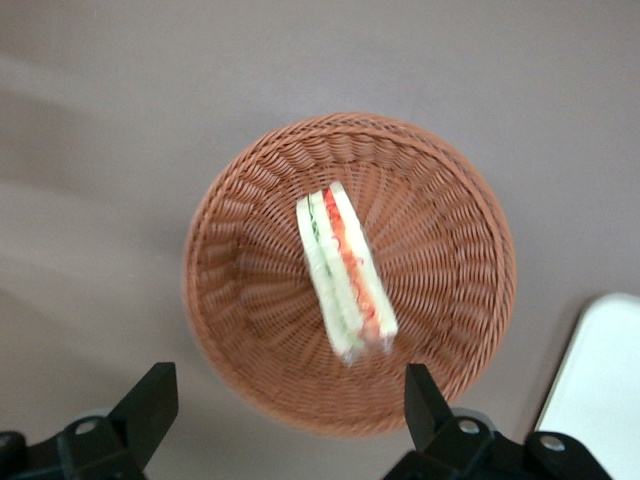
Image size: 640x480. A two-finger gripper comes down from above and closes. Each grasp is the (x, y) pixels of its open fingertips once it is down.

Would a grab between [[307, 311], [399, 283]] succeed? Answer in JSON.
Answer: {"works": true}

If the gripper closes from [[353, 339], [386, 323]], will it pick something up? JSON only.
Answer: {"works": false, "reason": "too_narrow"}

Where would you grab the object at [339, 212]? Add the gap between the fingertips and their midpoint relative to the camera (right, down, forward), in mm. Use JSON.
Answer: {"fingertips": [[303, 314], [400, 274]], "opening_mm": 80, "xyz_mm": [22, 38, 295]}

